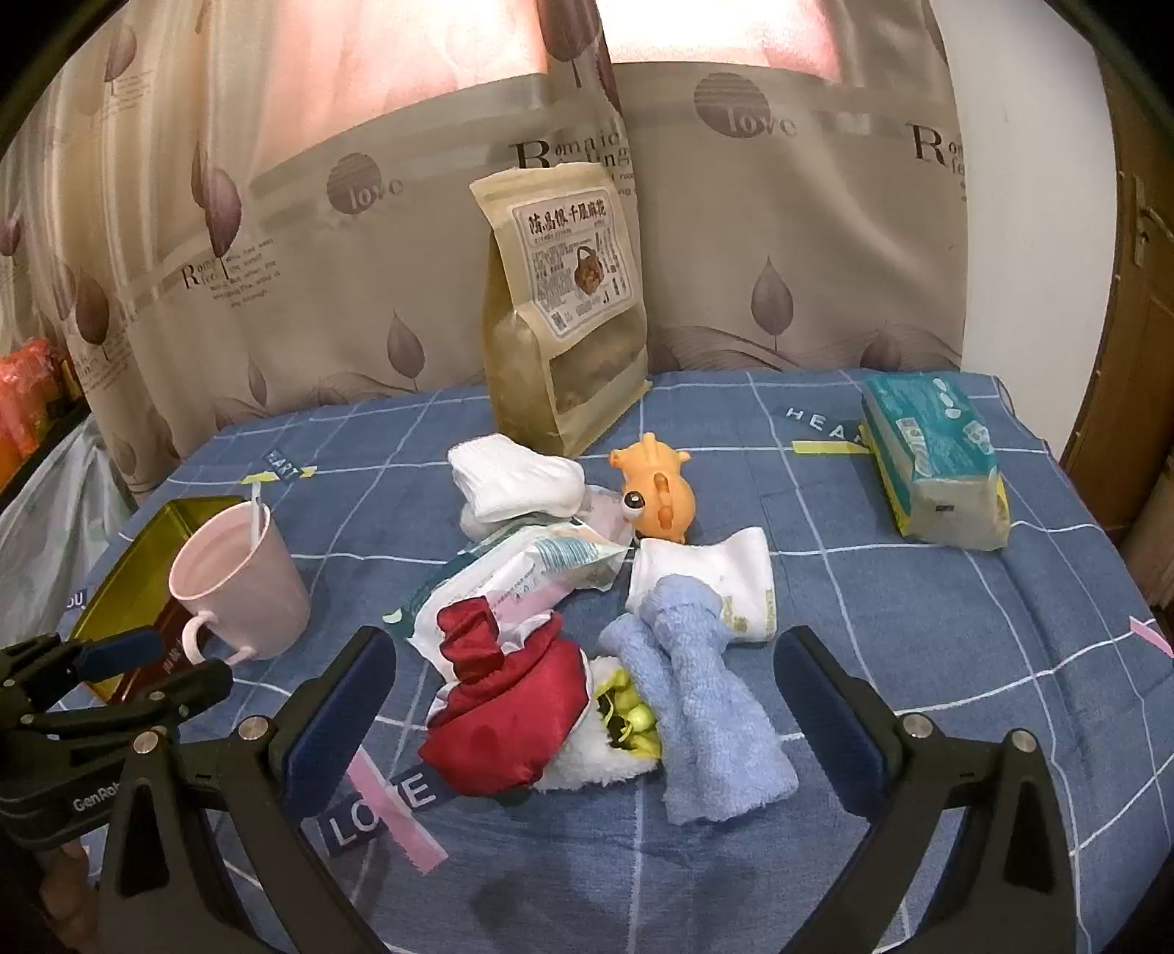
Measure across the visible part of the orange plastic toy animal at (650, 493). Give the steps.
True size ≈ 4.1 cm
Edge pixels: (624, 503), (686, 481)
Apparent size = √((686 − 624)² + (503 − 481)²) = 66 px
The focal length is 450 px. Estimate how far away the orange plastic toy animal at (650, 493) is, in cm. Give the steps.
Distance from the camera = focal length × true size / apparent size = 450 × 4.1 / 66 = 28.0 cm
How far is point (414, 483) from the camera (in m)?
0.392
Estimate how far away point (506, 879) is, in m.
0.143
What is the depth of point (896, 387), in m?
0.314
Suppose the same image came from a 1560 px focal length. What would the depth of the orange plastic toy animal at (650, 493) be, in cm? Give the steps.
Distance from the camera = focal length × true size / apparent size = 1560 × 4.1 / 66 = 96.9 cm
